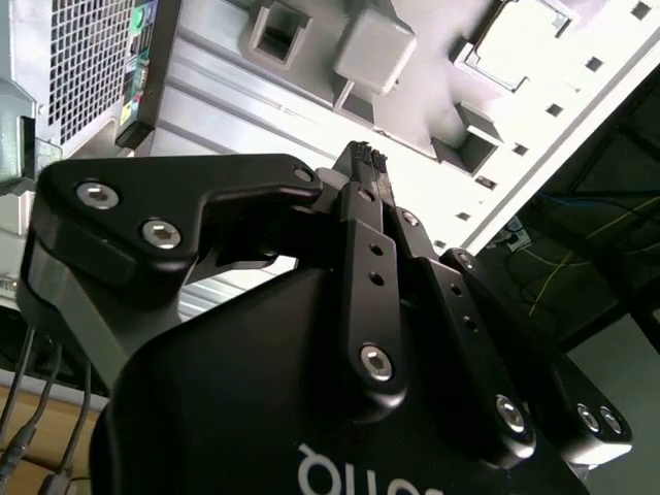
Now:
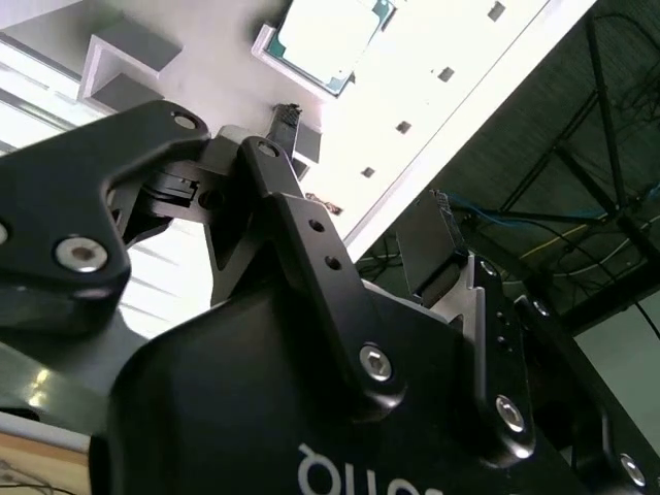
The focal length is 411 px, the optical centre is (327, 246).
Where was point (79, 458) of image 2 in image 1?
hidden
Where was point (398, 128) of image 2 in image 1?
[549, 111]
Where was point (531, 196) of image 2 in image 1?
[596, 175]
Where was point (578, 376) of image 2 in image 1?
on the gripper
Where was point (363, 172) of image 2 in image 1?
[514, 150]
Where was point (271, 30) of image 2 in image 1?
[471, 46]
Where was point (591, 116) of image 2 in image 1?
[655, 90]
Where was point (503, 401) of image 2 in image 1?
on the gripper
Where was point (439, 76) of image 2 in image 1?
[587, 67]
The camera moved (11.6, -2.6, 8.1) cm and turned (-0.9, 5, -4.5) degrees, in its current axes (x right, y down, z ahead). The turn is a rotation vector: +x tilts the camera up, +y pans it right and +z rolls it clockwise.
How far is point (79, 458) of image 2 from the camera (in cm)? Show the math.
Match in image 1: hidden, so can't triangulate
Estimated depth: about 89.7 cm
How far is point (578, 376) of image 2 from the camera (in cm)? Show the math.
Match in image 1: it moves with the camera, so can't triangulate
Estimated depth: about 10.3 cm
